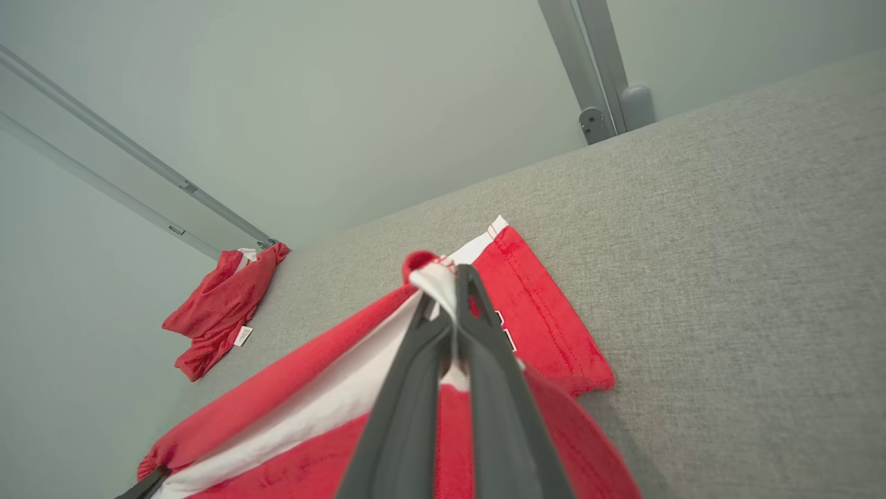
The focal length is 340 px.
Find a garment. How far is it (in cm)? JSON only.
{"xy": [217, 309], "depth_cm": 44.0}
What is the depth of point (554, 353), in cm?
18.8
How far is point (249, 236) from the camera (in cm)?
107.9
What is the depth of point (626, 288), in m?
0.193
